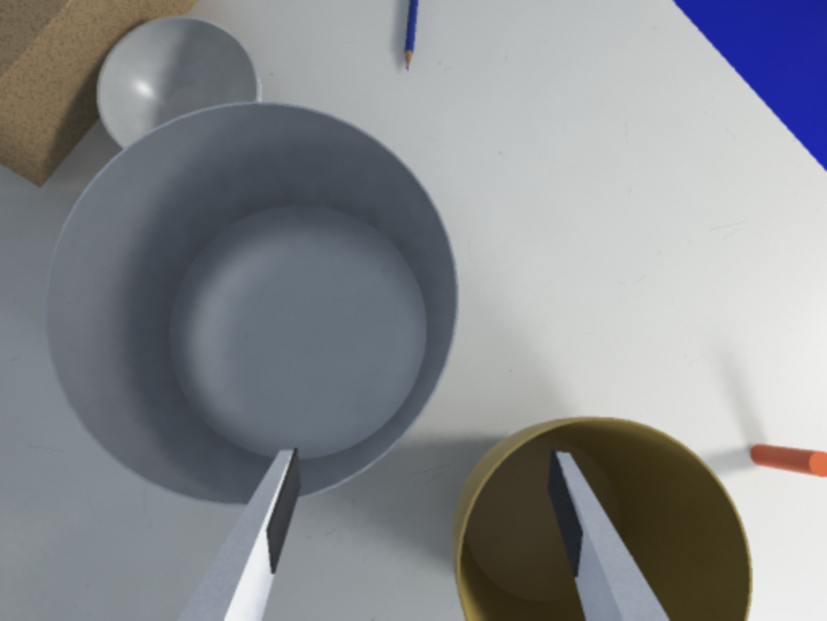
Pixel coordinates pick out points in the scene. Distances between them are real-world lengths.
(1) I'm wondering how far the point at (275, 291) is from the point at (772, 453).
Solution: 417mm
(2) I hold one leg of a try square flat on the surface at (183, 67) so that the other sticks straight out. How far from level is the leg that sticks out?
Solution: 44°
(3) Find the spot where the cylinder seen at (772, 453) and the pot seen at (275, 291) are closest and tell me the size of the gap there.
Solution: 275mm
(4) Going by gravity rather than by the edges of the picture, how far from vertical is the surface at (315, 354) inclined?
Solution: 90°
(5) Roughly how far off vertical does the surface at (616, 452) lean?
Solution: 11°
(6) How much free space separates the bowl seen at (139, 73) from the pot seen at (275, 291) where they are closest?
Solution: 30mm
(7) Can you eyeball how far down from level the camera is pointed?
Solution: 81°
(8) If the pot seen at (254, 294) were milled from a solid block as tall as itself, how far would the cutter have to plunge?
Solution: 162mm
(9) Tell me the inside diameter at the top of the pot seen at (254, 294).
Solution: 227mm
